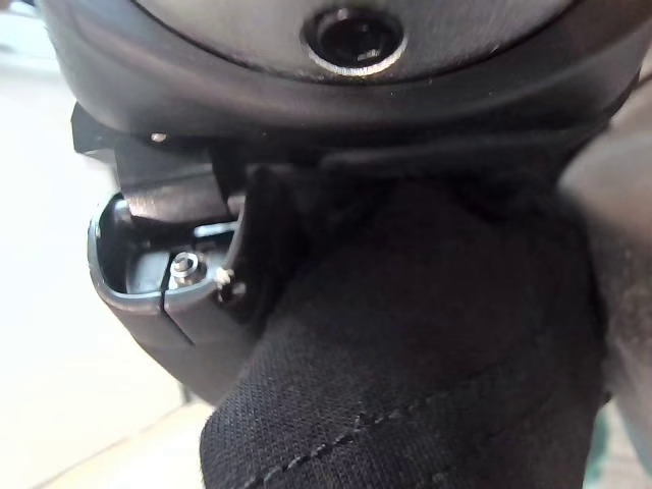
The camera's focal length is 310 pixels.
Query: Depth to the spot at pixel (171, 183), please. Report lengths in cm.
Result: 6.2 centimetres.
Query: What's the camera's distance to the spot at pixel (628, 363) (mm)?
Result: 79 millimetres.
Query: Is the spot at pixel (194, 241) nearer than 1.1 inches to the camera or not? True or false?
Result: False.
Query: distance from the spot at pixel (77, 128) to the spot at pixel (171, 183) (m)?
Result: 0.029 metres.
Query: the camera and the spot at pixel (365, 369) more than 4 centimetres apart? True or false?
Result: True.
